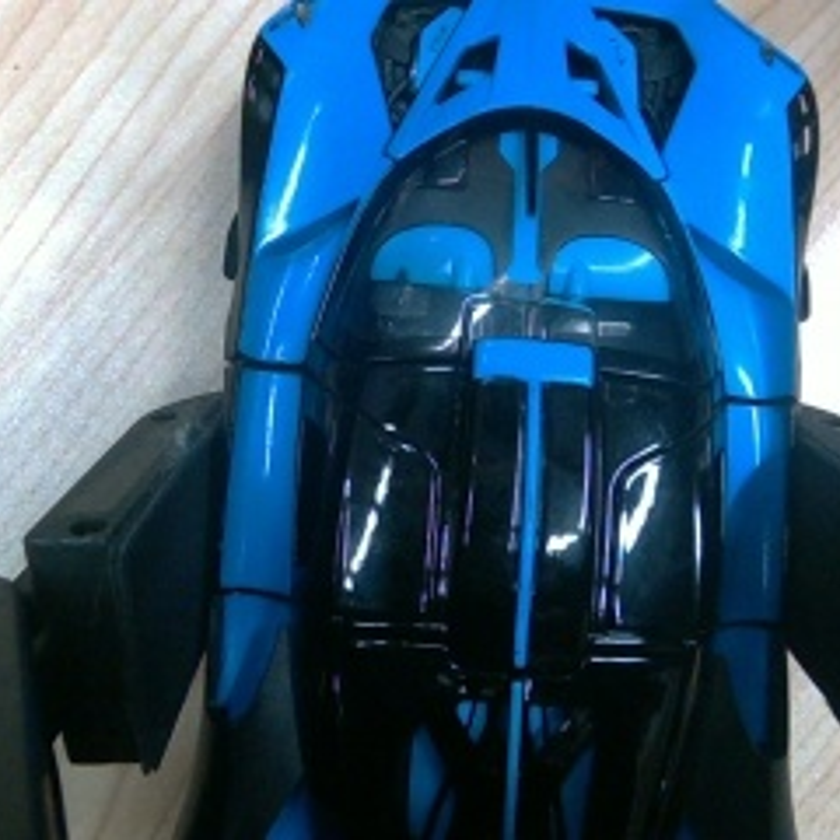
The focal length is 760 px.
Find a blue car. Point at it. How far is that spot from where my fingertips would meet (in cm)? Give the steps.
Where the fingertips would meet: at (481, 471), depth ≈ 11.4 cm
Blue car: at (516, 236), depth ≈ 7.7 cm
Forward = object depth − fingertip depth = 7.7 − 11.4 = -3.7 cm
Right of the fingertips ≈ 0.0 cm
Down from the fingertips ≈ -2.6 cm
Distance = √(forward² + right² + down²) = √((-3.7)² + 0.0² + (-2.6)²) = 4.5 cm
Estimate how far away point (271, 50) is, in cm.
7.9
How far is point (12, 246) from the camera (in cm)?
11.0
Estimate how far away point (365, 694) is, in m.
0.071
